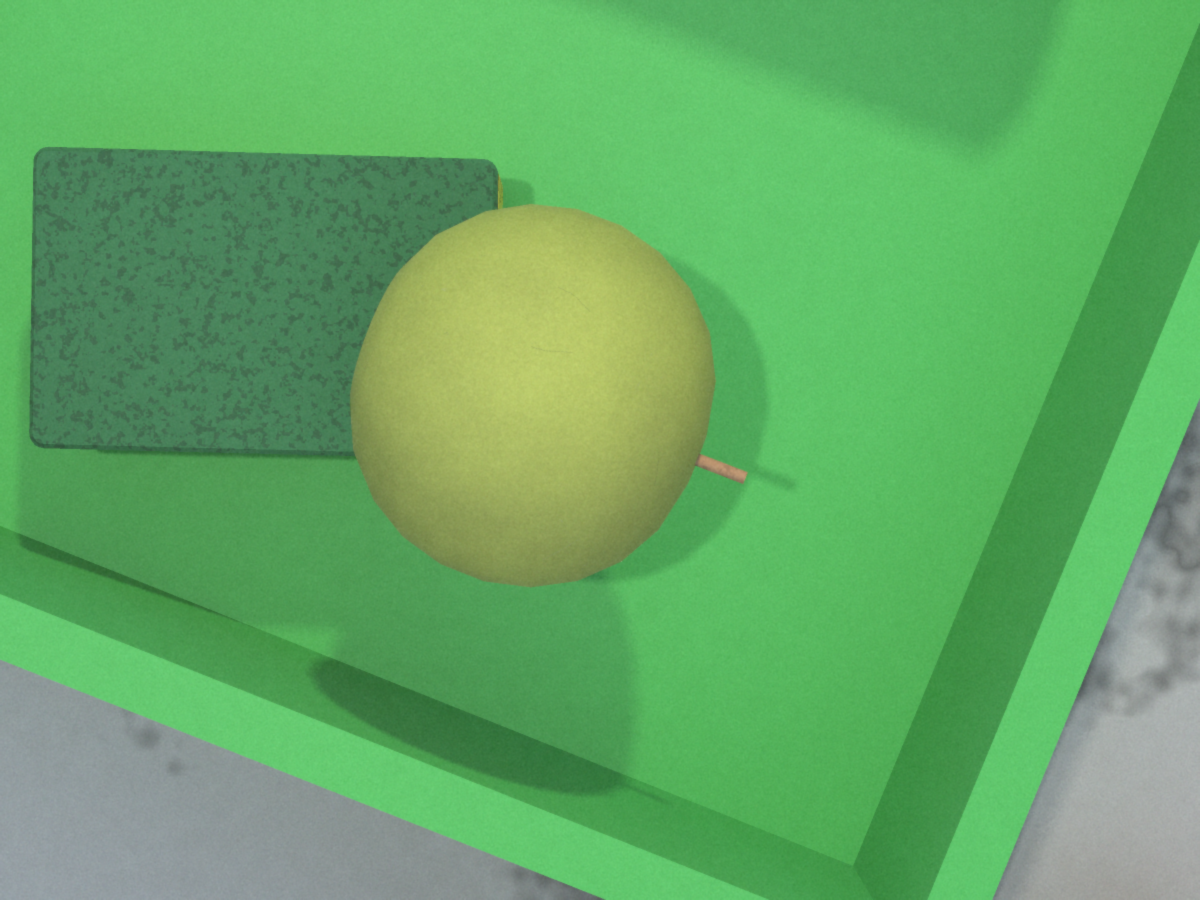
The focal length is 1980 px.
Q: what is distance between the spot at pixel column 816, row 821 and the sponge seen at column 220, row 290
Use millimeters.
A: Straight line: 187 millimetres.
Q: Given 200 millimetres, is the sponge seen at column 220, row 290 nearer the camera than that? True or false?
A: false
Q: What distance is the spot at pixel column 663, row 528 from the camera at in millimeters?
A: Looks like 468 millimetres.
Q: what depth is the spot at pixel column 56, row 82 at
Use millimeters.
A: Close to 462 millimetres.
